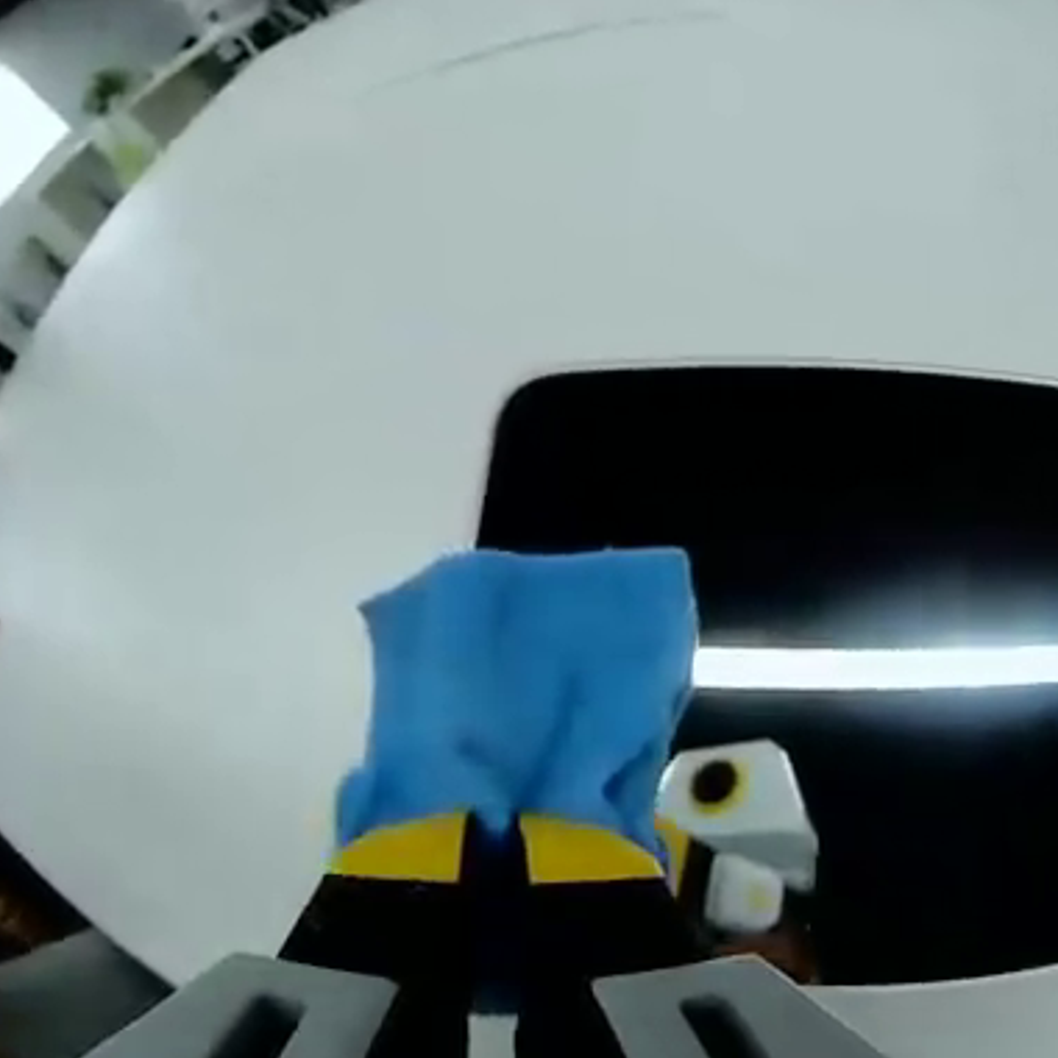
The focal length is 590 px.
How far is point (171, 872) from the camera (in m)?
0.17
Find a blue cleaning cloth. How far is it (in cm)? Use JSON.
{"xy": [533, 677], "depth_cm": 11.1}
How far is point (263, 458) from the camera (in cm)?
23.0
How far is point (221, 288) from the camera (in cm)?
31.8
